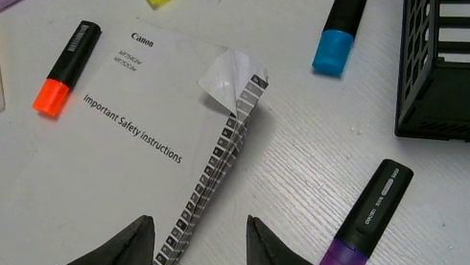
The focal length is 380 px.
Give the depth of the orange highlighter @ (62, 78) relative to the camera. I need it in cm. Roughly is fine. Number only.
37
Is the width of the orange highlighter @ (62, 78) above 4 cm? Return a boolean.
false
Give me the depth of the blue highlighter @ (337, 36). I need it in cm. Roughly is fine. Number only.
31
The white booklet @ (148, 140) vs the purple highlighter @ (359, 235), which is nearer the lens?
purple highlighter
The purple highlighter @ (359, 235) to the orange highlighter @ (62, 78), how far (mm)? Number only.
305
